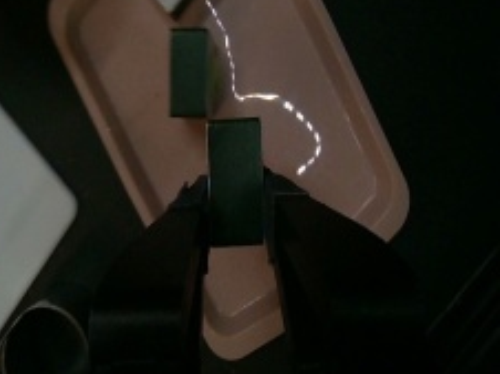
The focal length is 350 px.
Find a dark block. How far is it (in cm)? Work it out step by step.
Location: (186, 67)
Edge pixels: (171, 73), (209, 73)
Span in pixels = 209 − 171 = 38 px
True span ≈ 2.0 cm
Depth = focal length × true span ÷ span in pixels = 350 × 2.0 ÷ 38 = 18.4 cm
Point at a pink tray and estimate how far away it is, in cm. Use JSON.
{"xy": [308, 67], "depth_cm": 22.0}
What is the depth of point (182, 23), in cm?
22.1
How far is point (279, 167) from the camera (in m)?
0.22
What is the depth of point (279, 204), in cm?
11.1
